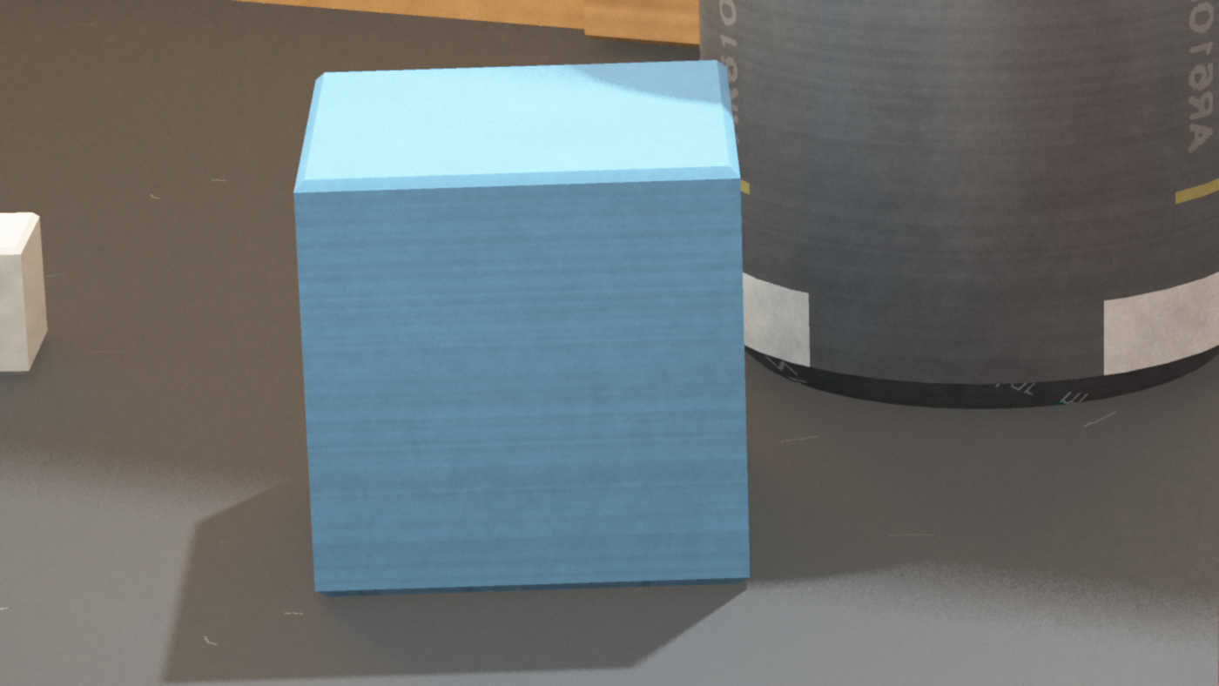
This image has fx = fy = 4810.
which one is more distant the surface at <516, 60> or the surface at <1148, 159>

surface at <516, 60>

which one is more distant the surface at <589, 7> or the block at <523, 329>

surface at <589, 7>

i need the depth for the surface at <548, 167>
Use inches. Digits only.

25.4

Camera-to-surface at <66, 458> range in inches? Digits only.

28.3

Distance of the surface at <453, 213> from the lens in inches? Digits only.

25.3

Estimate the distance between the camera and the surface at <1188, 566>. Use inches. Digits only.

26.0

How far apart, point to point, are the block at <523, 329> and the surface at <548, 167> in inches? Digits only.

0.9

